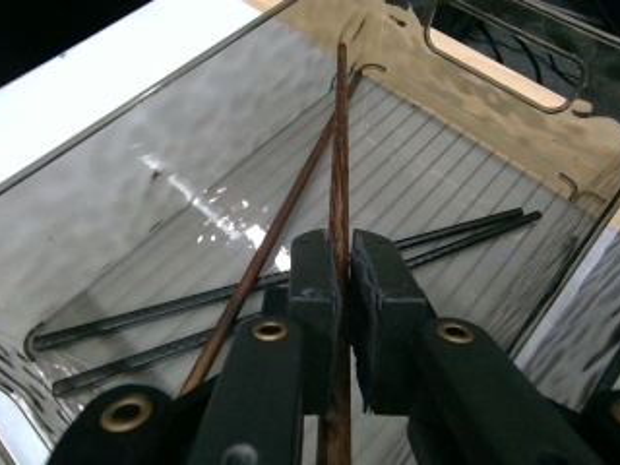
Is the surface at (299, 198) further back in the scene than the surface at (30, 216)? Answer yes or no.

yes

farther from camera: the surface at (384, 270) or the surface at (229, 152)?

surface at (229, 152)

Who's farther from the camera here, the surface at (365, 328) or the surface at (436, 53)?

surface at (436, 53)

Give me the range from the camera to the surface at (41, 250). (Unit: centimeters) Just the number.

16.7

